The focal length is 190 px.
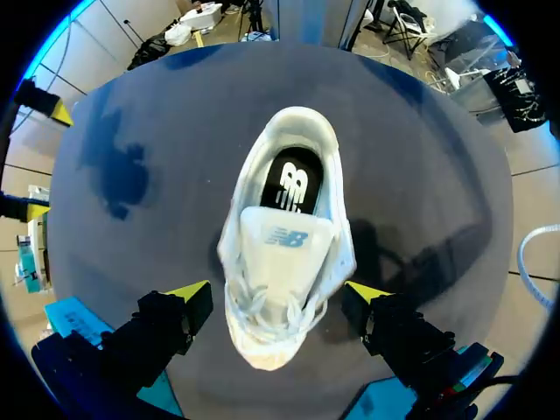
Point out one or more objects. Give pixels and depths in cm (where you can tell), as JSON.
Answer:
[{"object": "dark insole", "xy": [294, 180]}, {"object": "white shoe", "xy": [283, 267], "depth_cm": 13.2}]

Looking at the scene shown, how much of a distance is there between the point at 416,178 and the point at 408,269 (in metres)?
0.142

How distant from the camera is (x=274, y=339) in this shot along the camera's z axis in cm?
13.9

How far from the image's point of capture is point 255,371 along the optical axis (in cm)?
22.0

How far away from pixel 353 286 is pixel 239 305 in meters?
0.095

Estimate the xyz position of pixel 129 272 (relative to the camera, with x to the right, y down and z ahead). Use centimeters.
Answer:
(-25.6, 10.0, 23.1)

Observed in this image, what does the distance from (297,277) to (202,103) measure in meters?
0.283

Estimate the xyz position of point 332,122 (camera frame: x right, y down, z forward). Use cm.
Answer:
(7.8, -13.2, 23.3)

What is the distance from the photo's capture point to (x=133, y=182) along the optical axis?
9.33 inches

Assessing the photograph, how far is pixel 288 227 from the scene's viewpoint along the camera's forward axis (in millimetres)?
126

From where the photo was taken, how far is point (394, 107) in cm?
23.3

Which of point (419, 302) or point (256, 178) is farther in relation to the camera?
point (419, 302)

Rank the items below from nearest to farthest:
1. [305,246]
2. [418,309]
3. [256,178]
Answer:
1. [305,246]
2. [256,178]
3. [418,309]

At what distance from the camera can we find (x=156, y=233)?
23.3 cm

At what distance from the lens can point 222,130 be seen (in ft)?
0.775

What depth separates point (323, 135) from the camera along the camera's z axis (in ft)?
0.412

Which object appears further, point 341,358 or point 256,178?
point 341,358

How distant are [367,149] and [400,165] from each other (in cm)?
6.1
